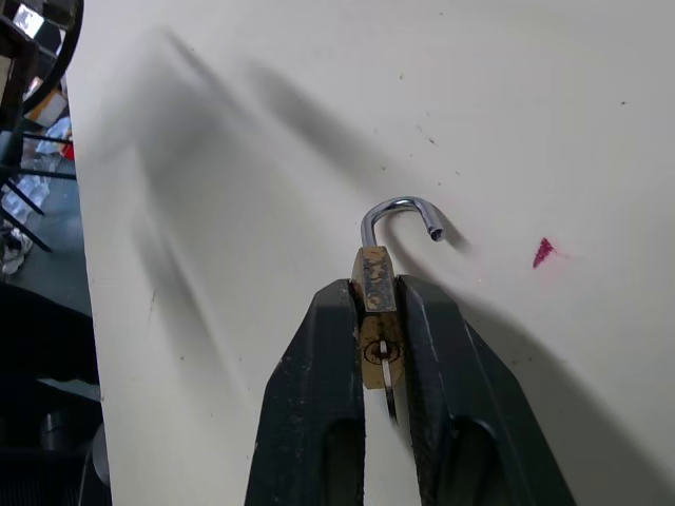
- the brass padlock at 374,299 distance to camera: 0.09 meters
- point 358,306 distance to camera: 0.09 meters
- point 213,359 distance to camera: 0.14 meters
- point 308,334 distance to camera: 0.07 meters
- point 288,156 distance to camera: 0.15 meters
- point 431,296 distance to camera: 0.08 meters
